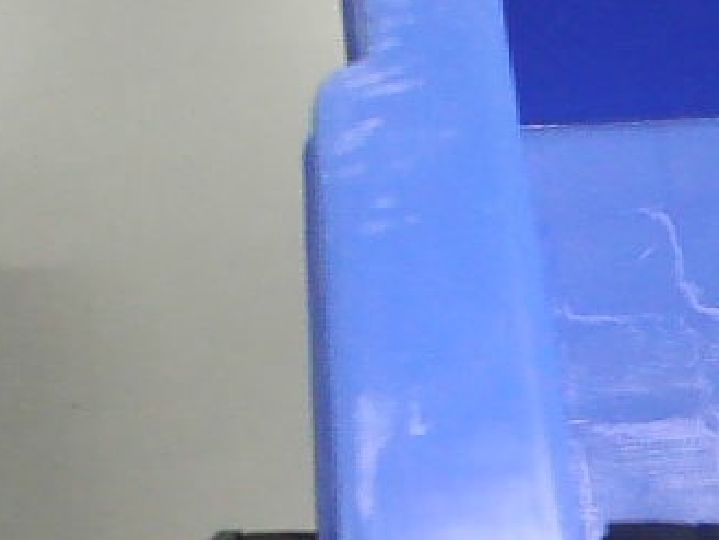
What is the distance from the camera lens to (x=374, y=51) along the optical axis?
0.396ft

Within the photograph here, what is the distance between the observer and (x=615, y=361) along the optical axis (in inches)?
11.51

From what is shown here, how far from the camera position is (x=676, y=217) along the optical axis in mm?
302

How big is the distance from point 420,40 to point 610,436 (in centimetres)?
18.5

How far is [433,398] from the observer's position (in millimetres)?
102

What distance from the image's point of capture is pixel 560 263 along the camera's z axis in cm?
30.4

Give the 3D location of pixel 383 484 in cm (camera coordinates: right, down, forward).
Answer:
(0.2, 1.9, 9.7)

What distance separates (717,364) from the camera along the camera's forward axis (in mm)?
285

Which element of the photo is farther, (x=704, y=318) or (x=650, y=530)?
(x=704, y=318)

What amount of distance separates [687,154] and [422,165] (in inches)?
8.38

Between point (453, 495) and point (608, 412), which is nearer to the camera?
point (453, 495)

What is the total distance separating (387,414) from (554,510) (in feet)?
0.058

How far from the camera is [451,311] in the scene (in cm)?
10.7

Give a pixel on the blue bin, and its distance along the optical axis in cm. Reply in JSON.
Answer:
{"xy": [433, 355], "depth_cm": 10.4}

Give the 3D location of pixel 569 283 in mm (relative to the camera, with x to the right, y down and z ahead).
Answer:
(59, 4, 301)

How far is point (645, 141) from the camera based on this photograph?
0.307 metres
